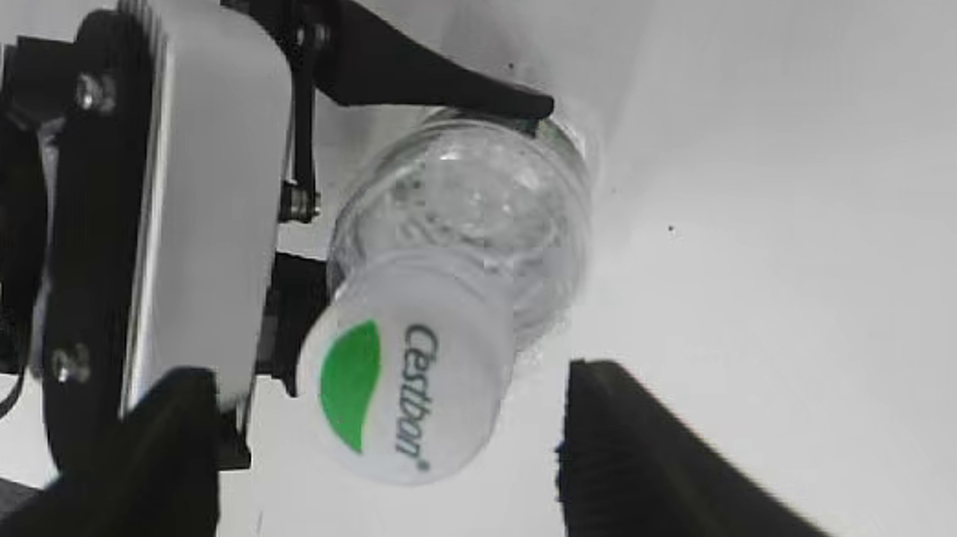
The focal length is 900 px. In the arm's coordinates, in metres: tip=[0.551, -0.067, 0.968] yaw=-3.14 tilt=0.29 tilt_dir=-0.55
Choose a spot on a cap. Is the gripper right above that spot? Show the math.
Cap: pixel (400, 387)
Going straight down, the gripper lands at: (412, 389)
Error right in the picture ≈ -0.001 m
Error up in the picture ≈ 0.001 m
Picture right, in the arm's axes = (cos(yaw), sin(yaw)) = (cos(-3.14), sin(-3.14)) = (-1.000, -0.002)
Picture up, in the arm's axes = (-sin(yaw), cos(yaw)) = (0.002, -1.000)
Move = error right × picture right + error up × picture up = -0.001 × (-1.000, -0.002) + 0.001 × (0.002, -1.000) = (0.001, -0.001) m
Goal = tip + move = (0.551, -0.067) + (0.001, -0.001) = (0.552, -0.068) m
Distance to move = √(0.001² + (-0.001)²) = 0.001 m
Lined up (within 0.02 m)? 0.001 < 0.02, so yes
